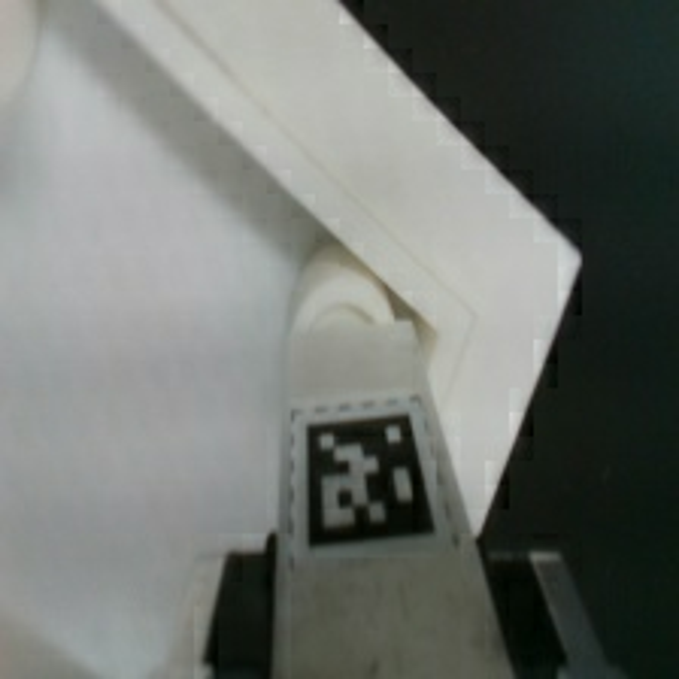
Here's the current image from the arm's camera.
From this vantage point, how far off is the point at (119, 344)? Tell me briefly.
Depth: 16cm.
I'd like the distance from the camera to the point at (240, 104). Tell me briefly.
12cm, roughly.
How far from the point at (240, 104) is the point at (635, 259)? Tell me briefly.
About 13cm apart.
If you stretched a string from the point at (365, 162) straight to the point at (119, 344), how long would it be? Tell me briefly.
Best guess: 9cm.
